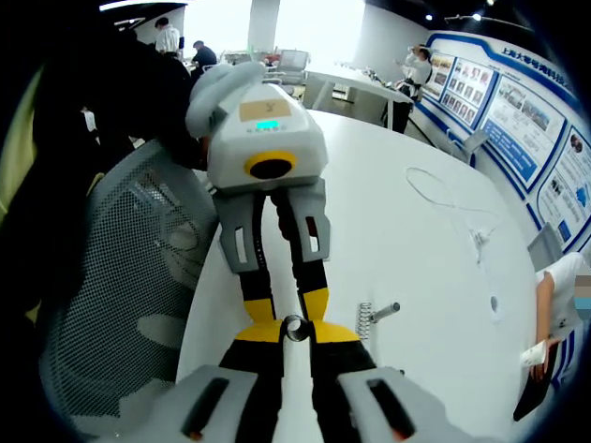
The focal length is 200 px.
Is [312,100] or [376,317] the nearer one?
[376,317]

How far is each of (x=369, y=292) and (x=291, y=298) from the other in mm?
112

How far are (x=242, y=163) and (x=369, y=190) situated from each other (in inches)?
14.04

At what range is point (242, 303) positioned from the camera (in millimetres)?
229

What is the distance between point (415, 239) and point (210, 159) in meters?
0.369

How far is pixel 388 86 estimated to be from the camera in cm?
168.5

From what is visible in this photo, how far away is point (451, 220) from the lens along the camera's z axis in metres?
0.384

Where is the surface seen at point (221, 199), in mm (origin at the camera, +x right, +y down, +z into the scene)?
(-55, -17, 140)

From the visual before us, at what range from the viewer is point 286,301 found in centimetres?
23.8

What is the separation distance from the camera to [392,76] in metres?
2.962

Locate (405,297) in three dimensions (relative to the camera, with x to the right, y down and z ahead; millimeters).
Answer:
(169, 116, 254)

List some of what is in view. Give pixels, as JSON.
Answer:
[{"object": "chair", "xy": [126, 277]}]

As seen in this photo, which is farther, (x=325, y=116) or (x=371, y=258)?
(x=325, y=116)

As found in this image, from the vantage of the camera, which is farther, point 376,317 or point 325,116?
point 325,116

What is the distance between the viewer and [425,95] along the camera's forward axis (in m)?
2.711

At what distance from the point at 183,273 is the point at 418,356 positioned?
0.364 metres

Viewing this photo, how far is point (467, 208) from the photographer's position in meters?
0.436

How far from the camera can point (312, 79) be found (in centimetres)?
211.2
